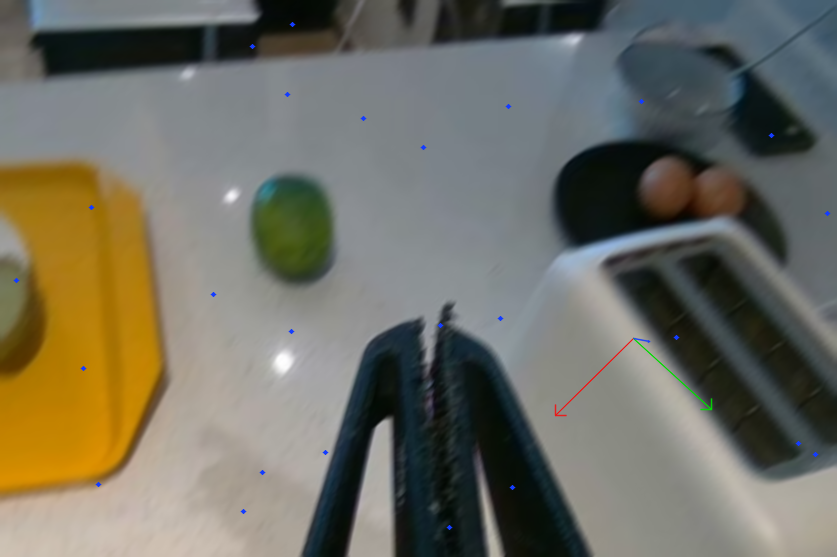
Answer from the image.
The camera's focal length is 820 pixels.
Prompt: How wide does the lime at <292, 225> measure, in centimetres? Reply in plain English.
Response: Close to 6.2cm.

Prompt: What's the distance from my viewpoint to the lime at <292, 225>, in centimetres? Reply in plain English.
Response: Roughly 59.3cm.

